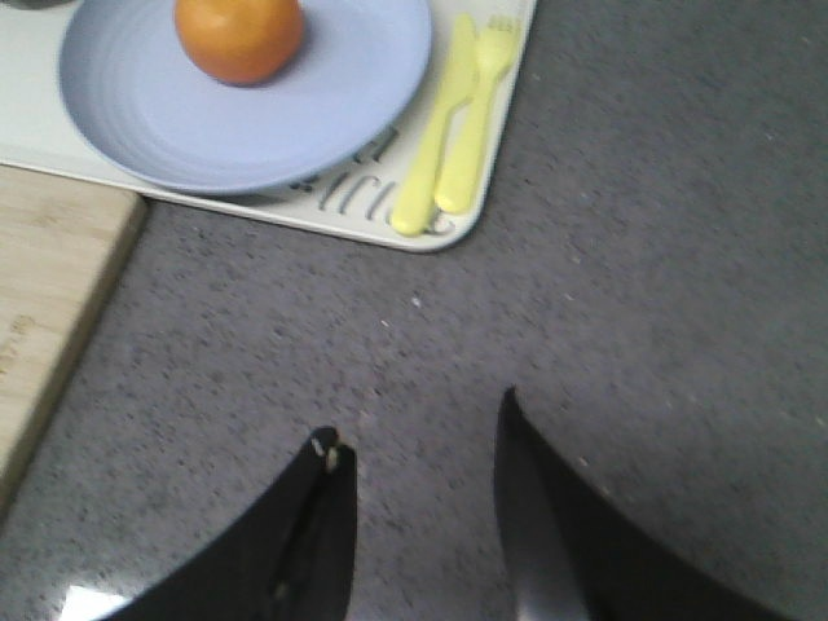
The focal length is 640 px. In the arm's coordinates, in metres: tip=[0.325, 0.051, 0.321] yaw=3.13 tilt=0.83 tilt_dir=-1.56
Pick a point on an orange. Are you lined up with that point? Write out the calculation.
Orange: at (239, 42)
Where the gripper would land if lowered straight down: (439, 561)
Error right in the image ≈ -0.103 m
Error up in the image ≈ 0.273 m
Image right, in the arm's axes = (cos(yaw), sin(yaw)) = (cos(3.13), sin(3.13)) = (-1.000, 0.012)
Image up, in the arm's axes = (-sin(yaw), cos(yaw)) = (-0.012, -1.000)
Move = error right * image right + error up * image up = -0.103 * (-1.000, 0.012) + 0.273 * (-0.012, -1.000) = (0.100, -0.274) m
New position = tip + move = (0.325, 0.051) + (0.100, -0.274) = (0.425, -0.223) m
Length of the move = sqrt(0.100^2 + (-0.274)^2) = 0.292 m
Lined up (within 0.02 m)? 0.292 >= 0.02, so no
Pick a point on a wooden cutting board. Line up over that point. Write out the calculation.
Wooden cutting board: at (67, 229)
Where the gripper would land if lowered straight down: (439, 561)
Error right in the image ≈ -0.204 m
Error up in the image ≈ 0.177 m
Image right, in the arm's axes = (cos(yaw), sin(yaw)) = (cos(3.13), sin(3.13)) = (-1.000, 0.012)
Image up, in the arm's axes = (-sin(yaw), cos(yaw)) = (-0.012, -1.000)
Move = error right * image right + error up * image up = -0.204 * (-1.000, 0.012) + 0.177 * (-0.012, -1.000) = (0.202, -0.179) m
New position = tip + move = (0.325, 0.051) + (0.202, -0.179) = (0.527, -0.128) m
Length of the move = sqrt(0.202^2 + (-0.179)^2) = 0.270 m
Lined up before moving (within 0.02 m)? 0.270 >= 0.02, so no
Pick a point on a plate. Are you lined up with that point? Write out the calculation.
Plate: at (183, 130)
Where the gripper would land if lowered straight down: (439, 561)
Error right in the image ≈ -0.151 m
Error up in the image ≈ 0.252 m
Image right, in the arm's axes = (cos(yaw), sin(yaw)) = (cos(3.13), sin(3.13)) = (-1.000, 0.012)
Image up, in the arm's axes = (-sin(yaw), cos(yaw)) = (-0.012, -1.000)
Move = error right * image right + error up * image up = -0.151 * (-1.000, 0.012) + 0.252 * (-0.012, -1.000) = (0.148, -0.254) m
New position = tip + move = (0.325, 0.051) + (0.148, -0.254) = (0.473, -0.203) m
Length of the move = sqrt(0.148^2 + (-0.254)^2) = 0.294 m
Lined up (within 0.02 m)? 0.294 >= 0.02, so no
